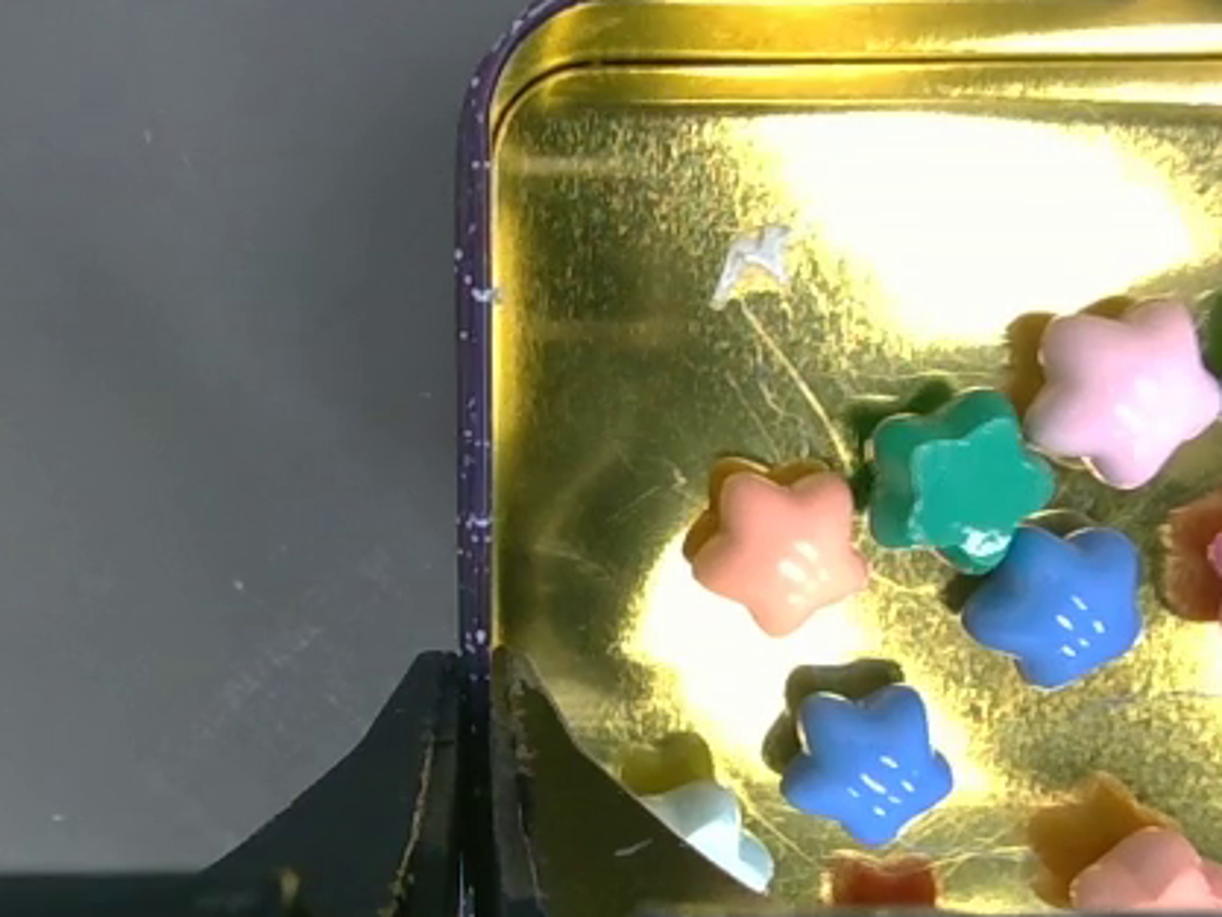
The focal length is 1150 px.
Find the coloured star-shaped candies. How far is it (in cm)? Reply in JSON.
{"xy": [1056, 599], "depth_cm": 16.6}
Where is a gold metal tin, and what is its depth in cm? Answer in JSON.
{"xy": [476, 358], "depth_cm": 12.1}
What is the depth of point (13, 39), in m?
0.170
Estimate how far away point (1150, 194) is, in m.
0.155
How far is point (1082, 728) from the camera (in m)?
0.177
